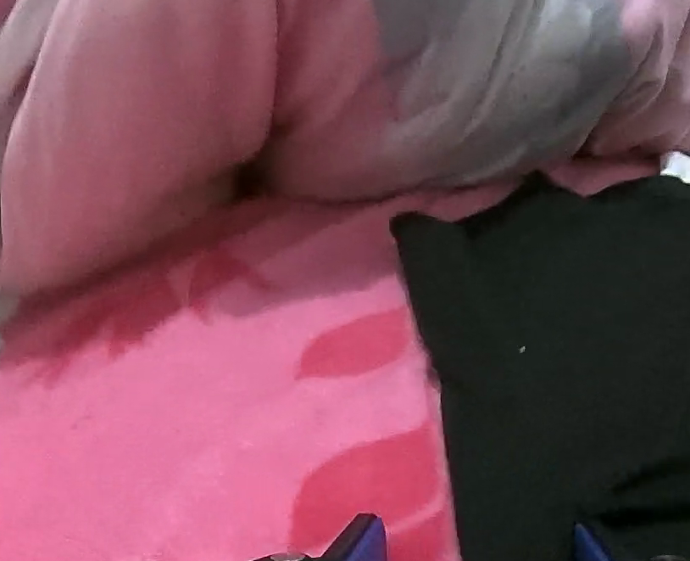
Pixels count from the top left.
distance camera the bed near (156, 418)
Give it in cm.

22.5

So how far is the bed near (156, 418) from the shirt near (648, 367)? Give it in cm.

17.9

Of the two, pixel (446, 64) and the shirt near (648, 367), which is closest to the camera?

shirt near (648, 367)

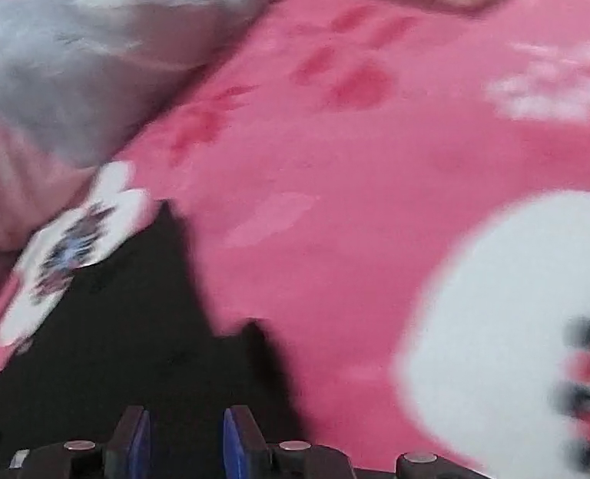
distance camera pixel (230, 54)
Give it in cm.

66.5

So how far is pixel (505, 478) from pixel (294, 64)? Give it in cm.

43.4

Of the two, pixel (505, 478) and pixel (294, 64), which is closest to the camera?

pixel (505, 478)

